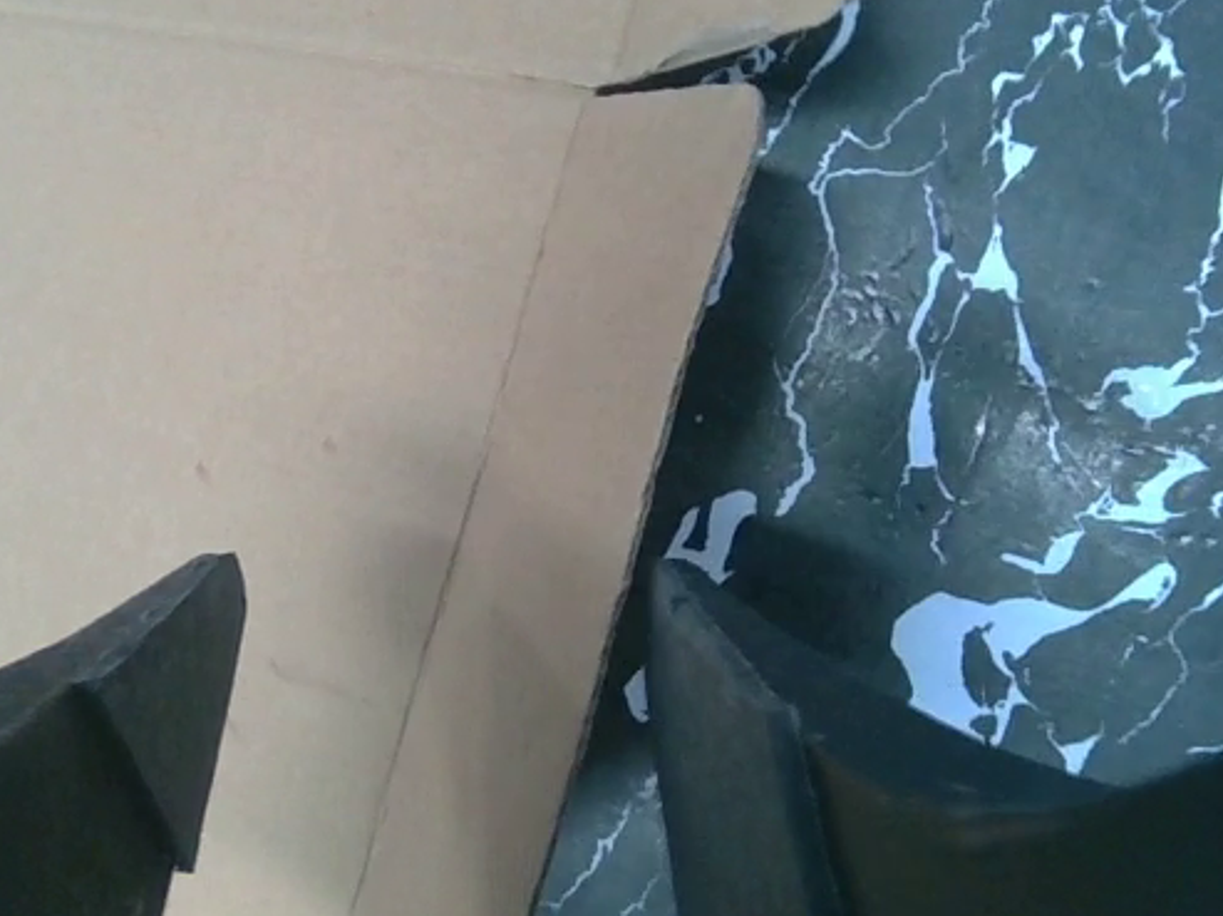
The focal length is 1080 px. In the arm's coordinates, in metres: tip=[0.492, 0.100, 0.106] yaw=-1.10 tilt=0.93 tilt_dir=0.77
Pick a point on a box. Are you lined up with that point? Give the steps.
Box: at (60, 232)
Spot straight below the gripper: (506, 560)
Offset right in the picture ≈ -0.101 m
Offset up in the picture ≈ 0.064 m
Picture right, in the arm's axes = (cos(yaw), sin(yaw)) = (cos(-1.10), sin(-1.10)) = (0.454, -0.891)
Picture up, in the arm's axes = (-sin(yaw), cos(yaw)) = (0.891, 0.454)
Move = offset right × picture right + offset up × picture up = -0.101 × (0.454, -0.891) + 0.064 × (0.891, 0.454) = (0.011, 0.119) m
New position = tip + move = (0.492, 0.100) + (0.011, 0.119) = (0.503, 0.219) m
Distance to move = √(0.011² + 0.119²) = 0.120 m
Lined up (within 0.02 m)? 0.120 ≥ 0.02, so no
